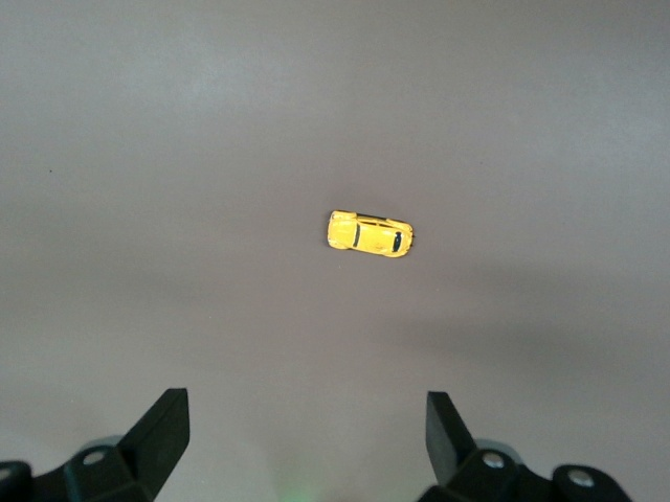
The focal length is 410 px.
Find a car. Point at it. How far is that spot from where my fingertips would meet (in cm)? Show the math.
Where the fingertips would meet: pixel (310, 400), depth ≈ 16.4 cm
Car: pixel (369, 235), depth ≈ 49.4 cm
Ahead = object depth − fingertip depth = 49.4 − 16.4 = 33.0 cm
Right of the fingertips ≈ 4.9 cm
Down from the fingertips ≈ -8.0 cm
Straight-line distance = √(ahead² + right² + down²) = √(33.0² + 4.9² + (-8.0)²) = 34.3 cm
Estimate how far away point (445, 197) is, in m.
0.51
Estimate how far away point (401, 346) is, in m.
0.56
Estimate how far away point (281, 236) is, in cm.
53.5
